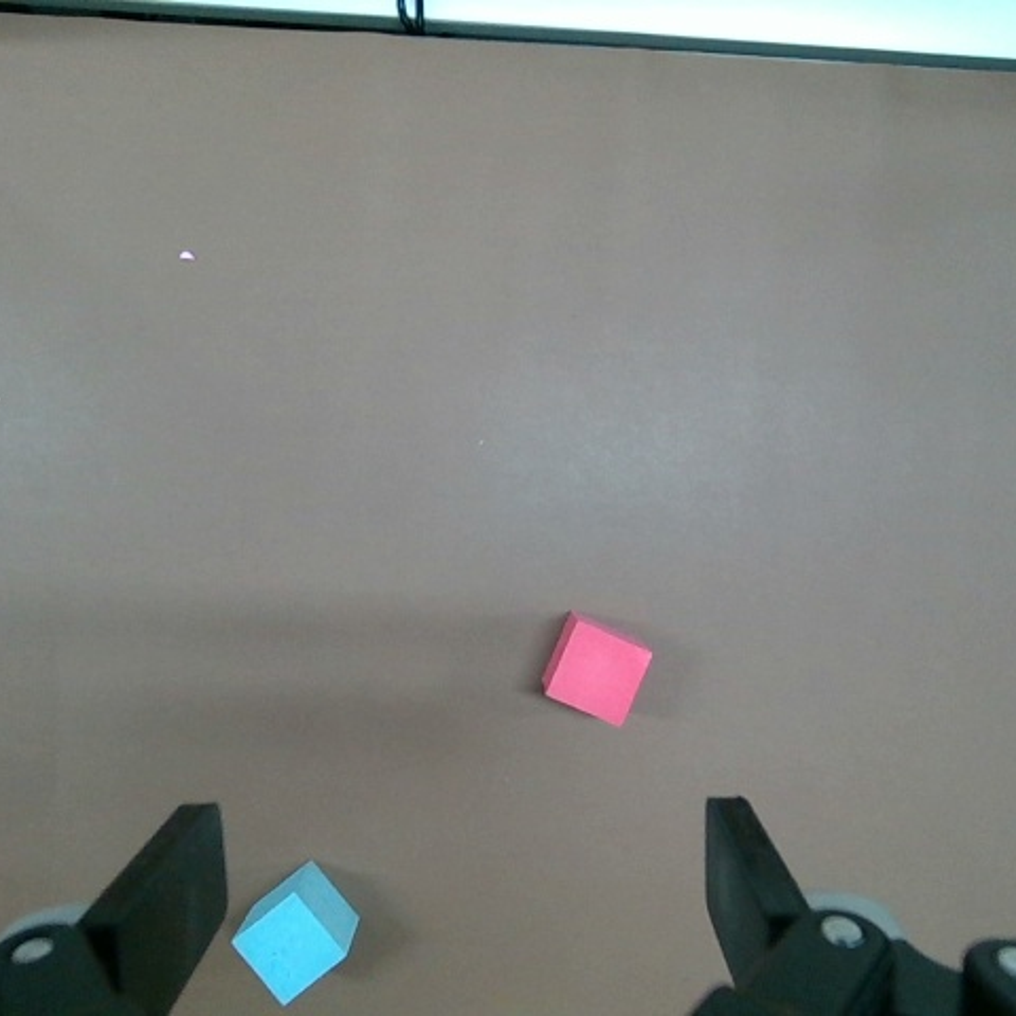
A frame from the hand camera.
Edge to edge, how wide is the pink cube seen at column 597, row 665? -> about 6.5 cm
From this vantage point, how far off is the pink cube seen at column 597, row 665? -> about 58.5 cm
